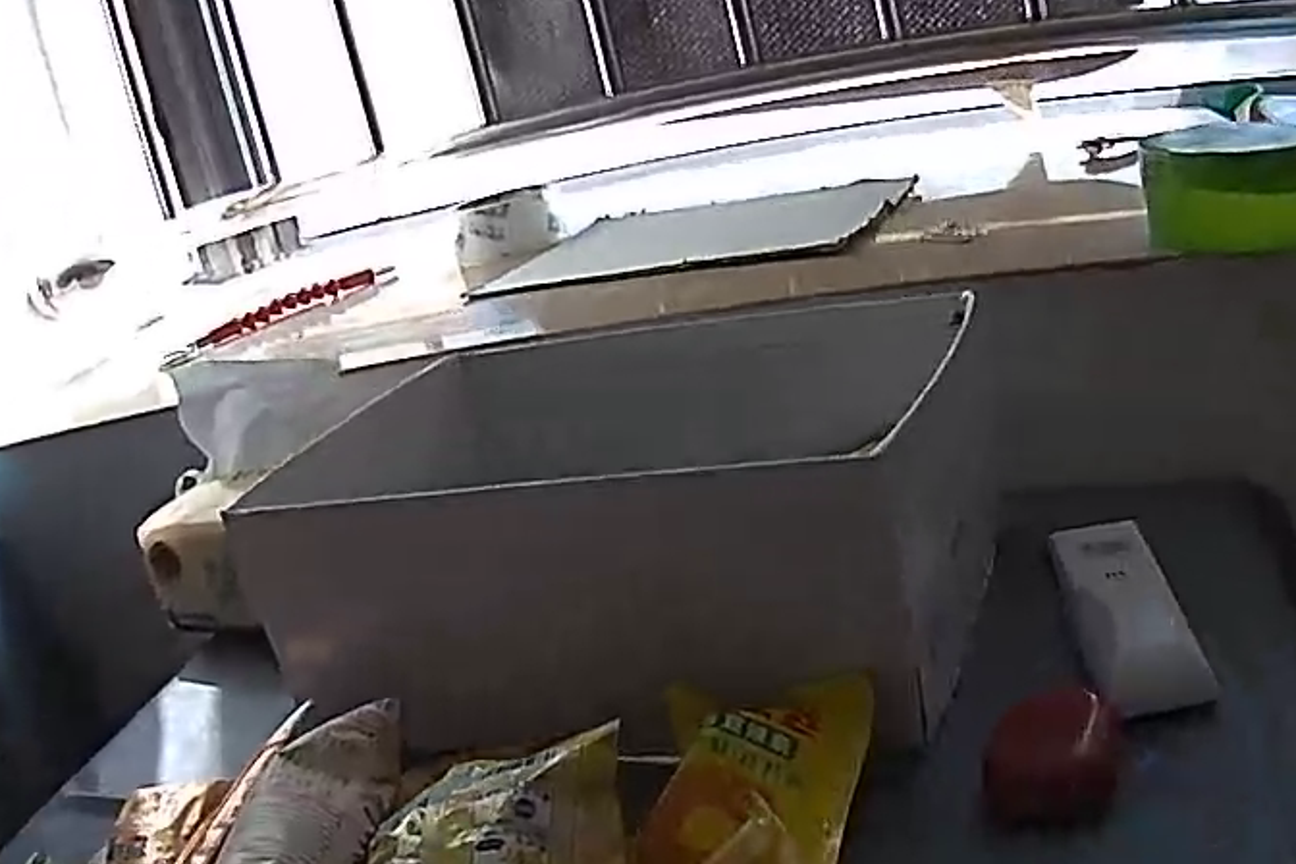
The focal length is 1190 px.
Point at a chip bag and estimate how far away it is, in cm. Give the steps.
Location: (745, 836)
Opposite edges: (657, 804), (842, 843)
Apparent size = √((842 - 657)² + (843 - 804)²) = 189 px
Real size ≈ 6.2 cm
Distance from the camera = focal length · real size / apparent size = 1190 · 6.2 / 189 = 39.0 cm
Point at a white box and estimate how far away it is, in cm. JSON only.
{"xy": [552, 531], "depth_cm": 43.2}
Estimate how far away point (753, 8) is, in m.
0.946
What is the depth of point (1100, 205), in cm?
65.2
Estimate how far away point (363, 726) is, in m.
0.421
